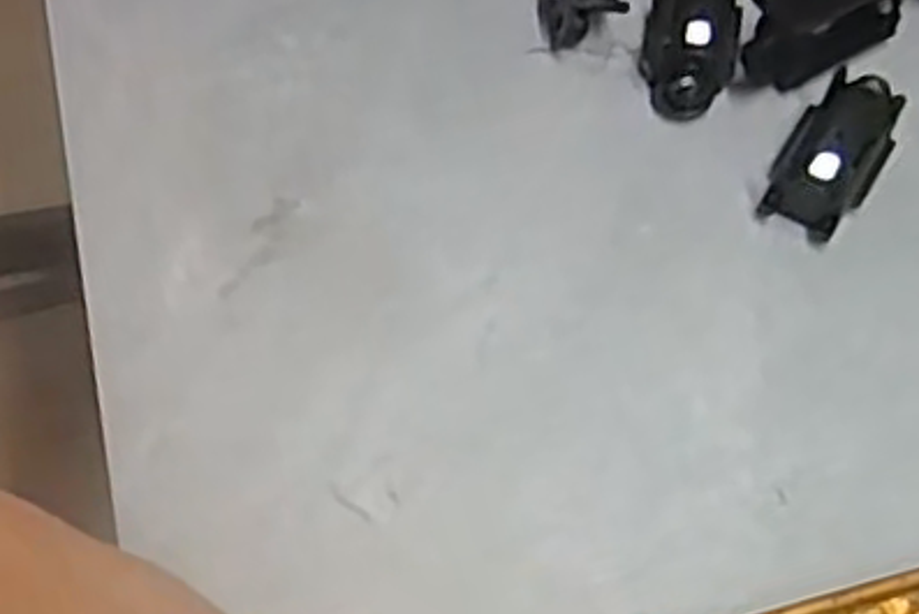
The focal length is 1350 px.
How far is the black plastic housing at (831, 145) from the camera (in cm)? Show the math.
Edges: (880, 76), (794, 227)
True span: about 3.3 cm
Apparent span = sqrt((880 - 794)^2 + (227 - 76)^2) = 174 px
Distance = focal length * true span / apparent span = 1350 * 3.3 / 174 = 25.6 cm
